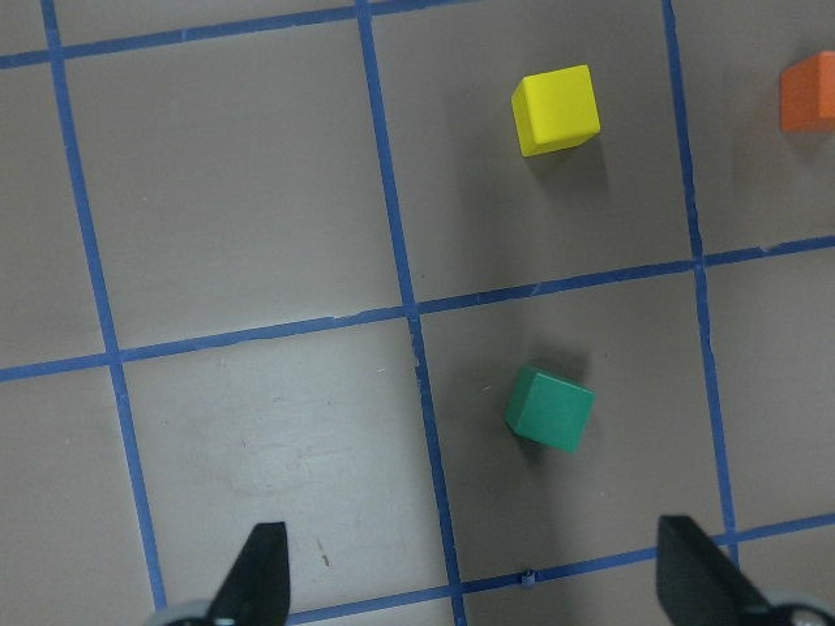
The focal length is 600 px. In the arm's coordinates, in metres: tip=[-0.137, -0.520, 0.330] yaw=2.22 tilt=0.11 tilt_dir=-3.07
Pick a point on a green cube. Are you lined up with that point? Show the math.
Green cube: pixel (548, 407)
Spot straight below the gripper: (415, 379)
Error right in the picture ≈ 0.095 m
Error up in the picture ≈ -0.018 m
Picture right, in the arm's axes = (cos(yaw), sin(yaw)) = (cos(2.22), sin(2.22)) = (-0.605, 0.797)
Picture up, in the arm's axes = (-sin(yaw), cos(yaw)) = (-0.797, -0.605)
Move = error right * picture right + error up * picture up = 0.095 * (-0.605, 0.797) + (-0.018) * (-0.797, -0.605) = (-0.043, 0.087) m
New position = tip + move = (-0.137, -0.520) + (-0.043, 0.087) = (-0.180, -0.433) m
Length of the move = sqrt((-0.043)^2 + 0.087^2) = 0.097 m
Lined up (within 0.02 m)? 0.097 >= 0.02, so no
